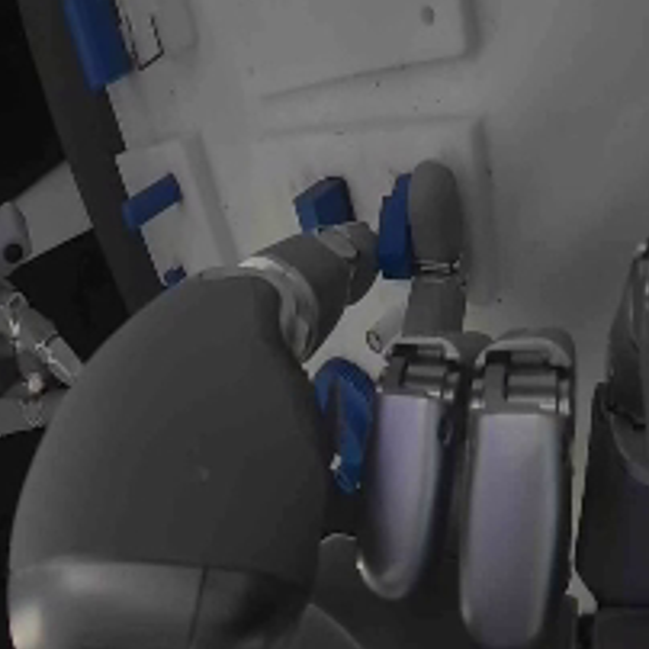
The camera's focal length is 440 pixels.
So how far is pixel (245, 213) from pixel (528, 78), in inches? 6.6
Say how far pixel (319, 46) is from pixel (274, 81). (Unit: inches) 1.2
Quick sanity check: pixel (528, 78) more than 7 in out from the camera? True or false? false
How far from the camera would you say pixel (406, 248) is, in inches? 5.0
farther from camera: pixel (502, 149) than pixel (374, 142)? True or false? false
